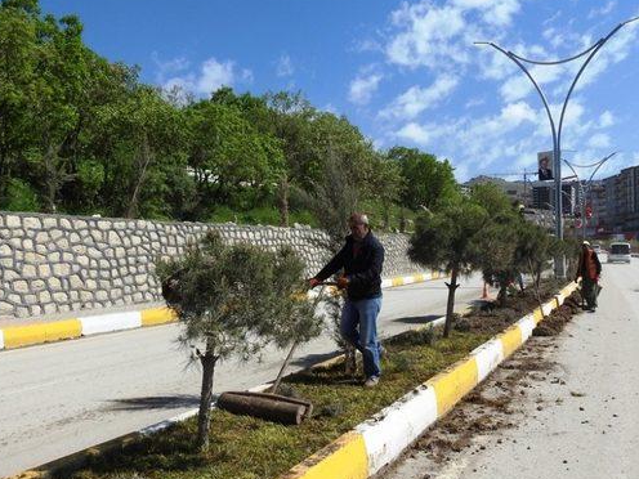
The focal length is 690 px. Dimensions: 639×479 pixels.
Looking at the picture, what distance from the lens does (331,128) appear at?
39032 millimetres

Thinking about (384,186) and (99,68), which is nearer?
(99,68)

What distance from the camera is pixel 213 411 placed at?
17.4 feet

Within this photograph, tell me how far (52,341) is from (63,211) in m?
13.2

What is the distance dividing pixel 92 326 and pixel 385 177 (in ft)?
95.6

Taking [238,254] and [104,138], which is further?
[104,138]

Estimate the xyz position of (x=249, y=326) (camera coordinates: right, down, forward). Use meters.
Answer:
(-0.42, 0.52, 4.19)

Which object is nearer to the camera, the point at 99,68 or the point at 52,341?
the point at 52,341

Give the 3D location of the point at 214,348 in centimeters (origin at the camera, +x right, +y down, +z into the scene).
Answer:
(-61, 64, 409)

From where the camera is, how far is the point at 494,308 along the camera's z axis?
14.0 meters

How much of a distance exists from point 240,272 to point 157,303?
41.2ft

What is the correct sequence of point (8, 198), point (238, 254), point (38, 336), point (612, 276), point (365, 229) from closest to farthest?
1. point (238, 254)
2. point (365, 229)
3. point (38, 336)
4. point (8, 198)
5. point (612, 276)

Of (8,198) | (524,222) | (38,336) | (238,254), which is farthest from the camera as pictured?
(8,198)

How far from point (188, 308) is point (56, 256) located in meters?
10.6

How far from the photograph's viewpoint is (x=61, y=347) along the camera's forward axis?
10625 mm

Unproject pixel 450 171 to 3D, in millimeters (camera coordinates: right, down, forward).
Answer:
(15005, -7755, 79119)

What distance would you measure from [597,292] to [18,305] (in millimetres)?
12368

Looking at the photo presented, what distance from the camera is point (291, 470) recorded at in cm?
374

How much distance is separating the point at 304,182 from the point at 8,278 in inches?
950

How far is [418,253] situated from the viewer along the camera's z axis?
404 inches

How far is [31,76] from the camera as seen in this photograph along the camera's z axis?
17.0 m

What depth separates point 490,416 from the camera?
5964mm

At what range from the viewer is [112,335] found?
39.6 feet
